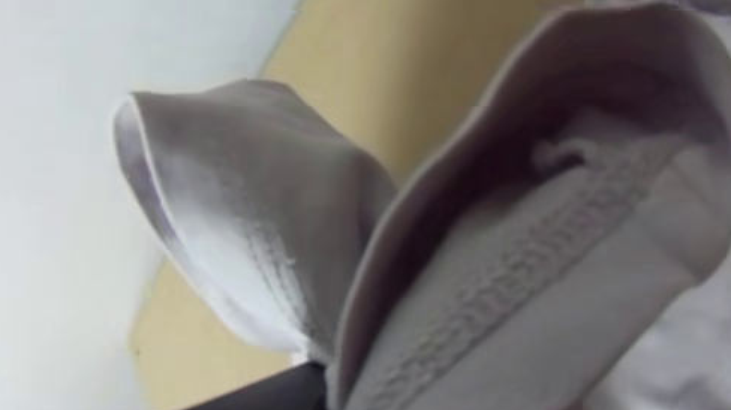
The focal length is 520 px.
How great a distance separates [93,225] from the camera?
15.26 inches

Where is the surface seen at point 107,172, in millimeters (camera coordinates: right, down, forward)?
(-193, -26, 355)

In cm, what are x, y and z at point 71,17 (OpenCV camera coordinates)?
(-16.8, -11.0, 24.8)

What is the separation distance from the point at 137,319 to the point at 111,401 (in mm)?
266

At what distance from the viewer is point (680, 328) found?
0.150 metres

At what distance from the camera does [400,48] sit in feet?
0.797

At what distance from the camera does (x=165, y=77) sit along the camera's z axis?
12.60 inches

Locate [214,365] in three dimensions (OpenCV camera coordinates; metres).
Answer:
(-0.122, 0.130, 0.394)

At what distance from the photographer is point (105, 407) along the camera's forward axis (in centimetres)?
68.5

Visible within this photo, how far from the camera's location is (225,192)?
108mm

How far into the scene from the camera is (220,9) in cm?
30.1

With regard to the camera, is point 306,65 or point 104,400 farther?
point 104,400

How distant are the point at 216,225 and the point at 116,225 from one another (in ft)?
1.129

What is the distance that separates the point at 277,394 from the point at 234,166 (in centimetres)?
5.4

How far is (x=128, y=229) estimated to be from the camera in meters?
0.414

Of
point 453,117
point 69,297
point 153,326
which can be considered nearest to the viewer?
point 453,117

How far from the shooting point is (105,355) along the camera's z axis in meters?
0.560

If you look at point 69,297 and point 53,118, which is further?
point 69,297

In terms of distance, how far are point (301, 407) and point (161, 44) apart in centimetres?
29.1

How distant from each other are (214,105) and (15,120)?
25.0 centimetres

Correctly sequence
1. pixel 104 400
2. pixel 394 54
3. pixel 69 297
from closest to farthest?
pixel 394 54 → pixel 69 297 → pixel 104 400

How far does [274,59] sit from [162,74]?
7.6cm

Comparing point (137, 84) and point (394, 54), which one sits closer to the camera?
point (394, 54)
